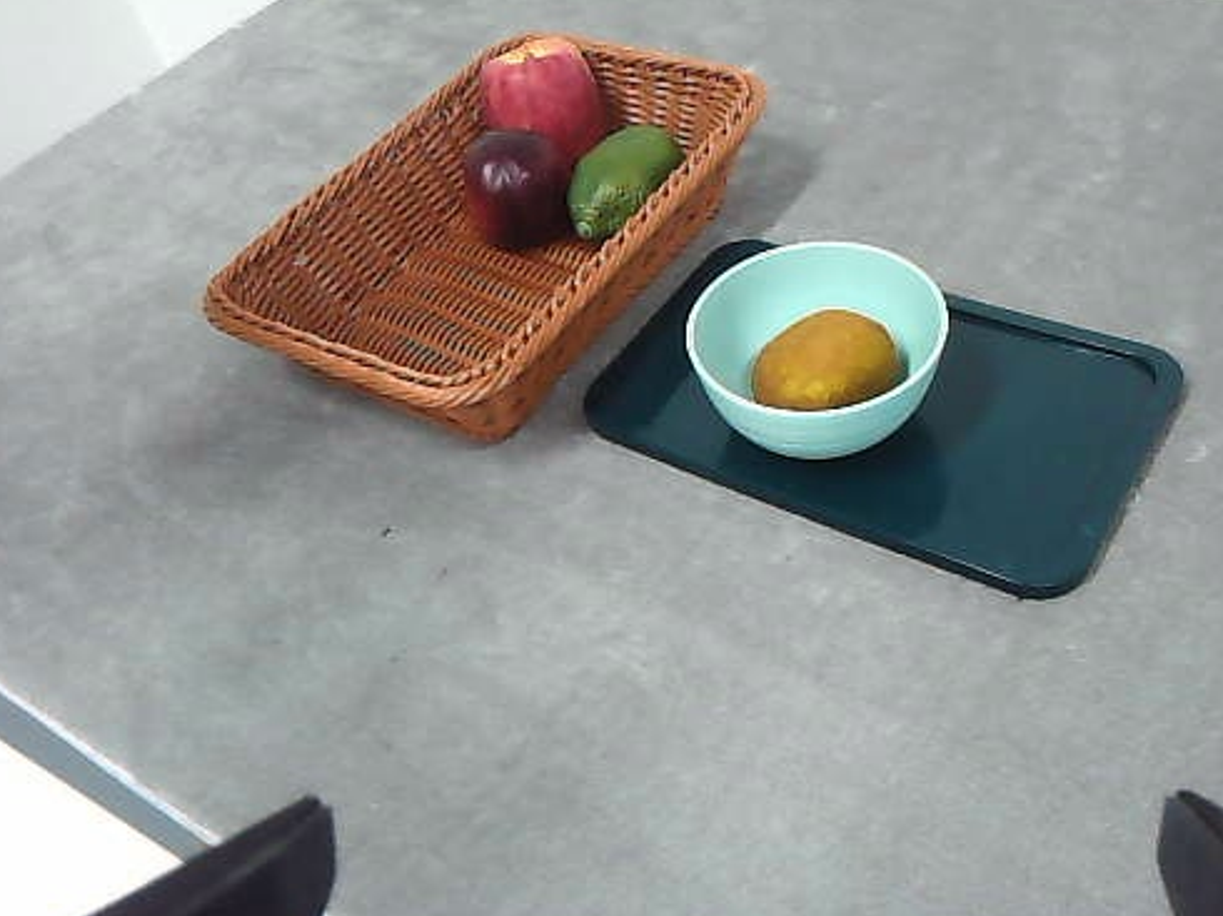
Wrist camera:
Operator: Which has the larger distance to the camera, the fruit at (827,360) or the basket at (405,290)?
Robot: That would be the basket.
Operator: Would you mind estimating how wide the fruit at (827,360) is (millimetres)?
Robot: 68 millimetres, roughly.
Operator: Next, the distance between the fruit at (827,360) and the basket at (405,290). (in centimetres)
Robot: I'd say 27.5 centimetres.
